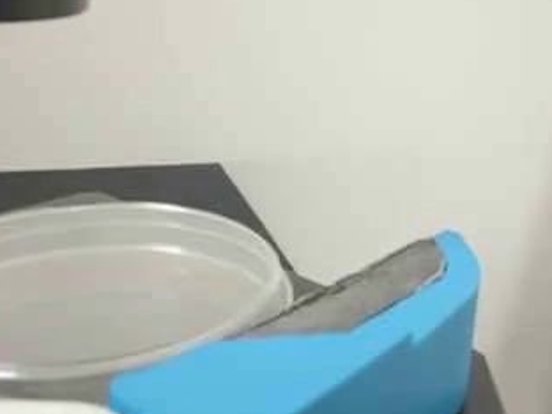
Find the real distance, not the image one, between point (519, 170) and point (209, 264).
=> Approximately 0.189 m
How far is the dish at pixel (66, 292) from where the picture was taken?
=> Approximately 0.167 m
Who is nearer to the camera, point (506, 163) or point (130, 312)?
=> Point (130, 312)
